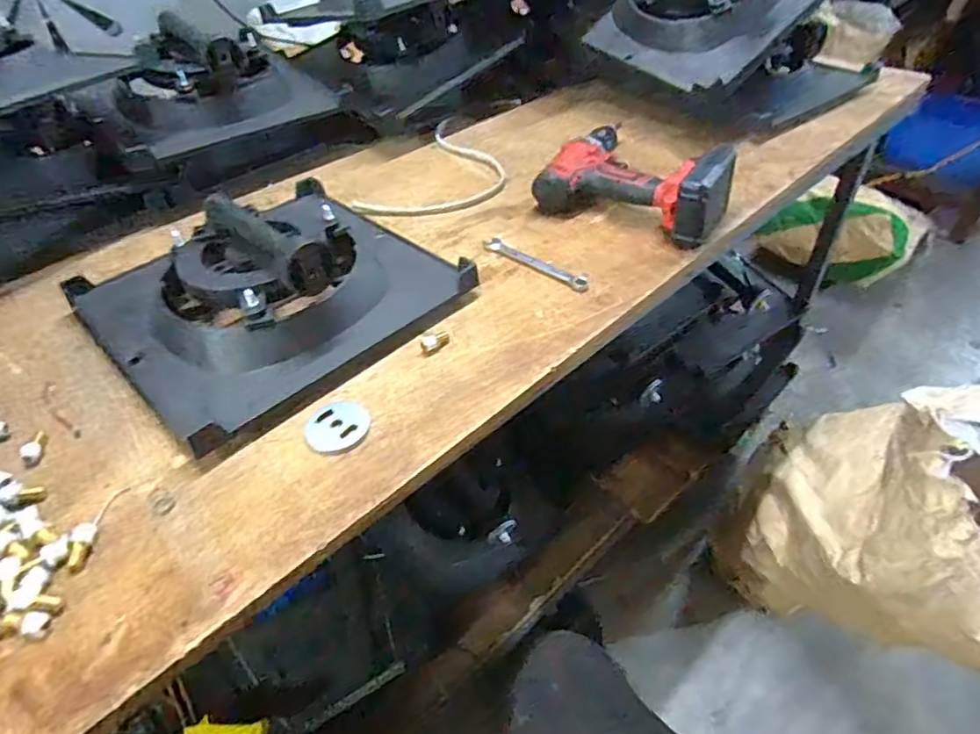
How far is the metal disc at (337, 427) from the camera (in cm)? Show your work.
Edges: (303, 428), (370, 428)
True span parallel to the image plane ≈ 5.3 cm
Span in pixels = 370 − 303 = 67 px
Focal length ≈ 600 px
Distance = focal length × true span ÷ span in pixels = 600 × 5.3 ÷ 67 = 47.5 cm
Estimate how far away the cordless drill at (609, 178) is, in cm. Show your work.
Edges: (538, 173), (728, 204)
True span parallel to the image plane ≈ 22.2 cm
Span in pixels = √((728 − 538)² + (204 − 173)²) = 193 px
Distance = focal length × true span ÷ span in pixels = 600 × 22.2 ÷ 193 = 69.0 cm
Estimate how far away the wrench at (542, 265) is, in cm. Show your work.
Edges: (484, 242), (588, 288)
True span parallel to the image plane ≈ 11.9 cm
Span in pixels = √((588 − 484)² + (288 − 242)²) = 114 px
Distance = focal length × true span ÷ span in pixels = 600 × 11.9 ÷ 114 = 62.6 cm
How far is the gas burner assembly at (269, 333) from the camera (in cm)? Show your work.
Edges: (180, 442), (475, 263)
True span parallel to the image plane ≈ 32.6 cm
Span in pixels = √((475 − 180)² + (442 − 263)²) = 345 px
Distance = focal length × true span ÷ span in pixels = 600 × 32.6 ÷ 345 = 56.7 cm
